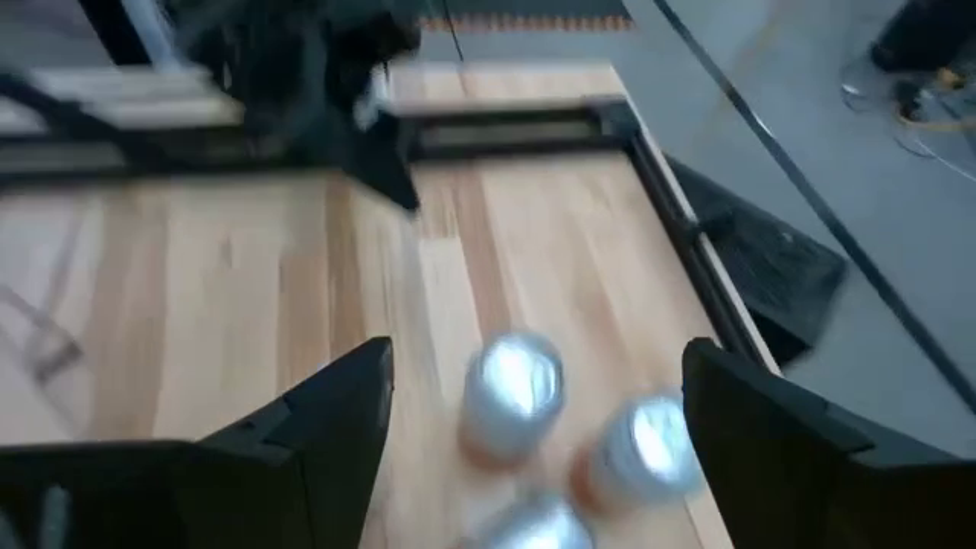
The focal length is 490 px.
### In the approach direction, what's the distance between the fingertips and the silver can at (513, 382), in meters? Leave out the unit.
0.154

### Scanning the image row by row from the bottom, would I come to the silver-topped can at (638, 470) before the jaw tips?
yep

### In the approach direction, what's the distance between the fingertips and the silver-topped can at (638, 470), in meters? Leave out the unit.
0.129

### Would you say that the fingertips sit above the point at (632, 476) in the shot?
yep

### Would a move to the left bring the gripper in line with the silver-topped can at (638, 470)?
nope

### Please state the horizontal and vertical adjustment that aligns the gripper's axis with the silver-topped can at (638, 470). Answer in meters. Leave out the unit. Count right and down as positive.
[0.073, 0.148]

